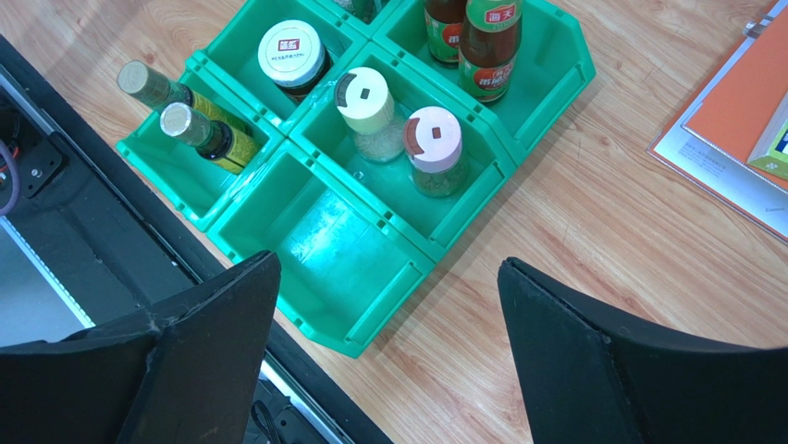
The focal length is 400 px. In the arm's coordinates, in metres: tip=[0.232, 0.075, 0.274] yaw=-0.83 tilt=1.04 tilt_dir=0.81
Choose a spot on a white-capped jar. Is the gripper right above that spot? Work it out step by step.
White-capped jar: at (364, 104)
Where the gripper would land: (421, 276)
Gap right in the image: about -0.040 m
Gap up in the image: about 0.141 m
Image right, in the arm's axes = (cos(yaw), sin(yaw)) = (cos(-0.83), sin(-0.83)) = (0.675, -0.738)
Image up, in the arm's axes = (-sin(yaw), cos(yaw)) = (0.738, 0.675)
Move = gap right * image right + gap up * image up = -0.040 * (0.675, -0.738) + 0.141 * (0.738, 0.675) = (0.077, 0.125) m
Target = tip + move = (0.232, 0.075) + (0.077, 0.125) = (0.309, 0.200) m
Distance to move = sqrt(0.077^2 + 0.125^2) = 0.147 m
Lined up (within 0.02 m)? 0.147 >= 0.02, so no
